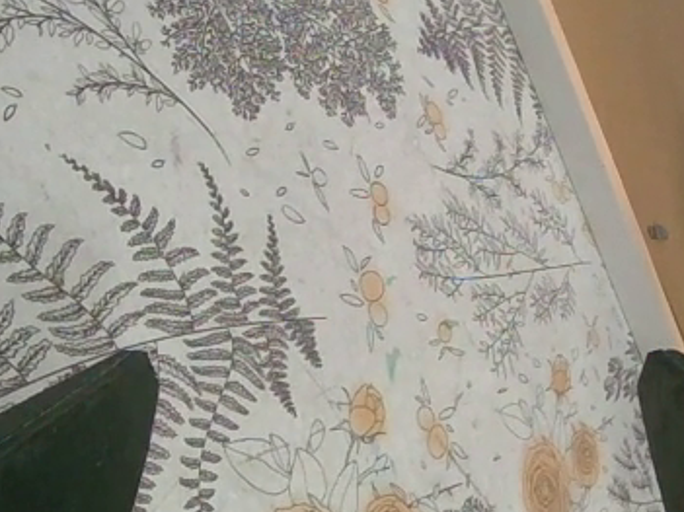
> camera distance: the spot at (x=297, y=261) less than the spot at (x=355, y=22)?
yep
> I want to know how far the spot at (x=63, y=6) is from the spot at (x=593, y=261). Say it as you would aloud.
thirty centimetres
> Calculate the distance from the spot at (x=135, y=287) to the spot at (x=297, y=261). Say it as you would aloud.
six centimetres
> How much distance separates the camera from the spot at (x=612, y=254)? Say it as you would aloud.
forty-four centimetres
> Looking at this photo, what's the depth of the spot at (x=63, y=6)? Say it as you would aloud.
twenty-two centimetres
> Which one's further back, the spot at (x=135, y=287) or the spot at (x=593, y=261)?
the spot at (x=593, y=261)
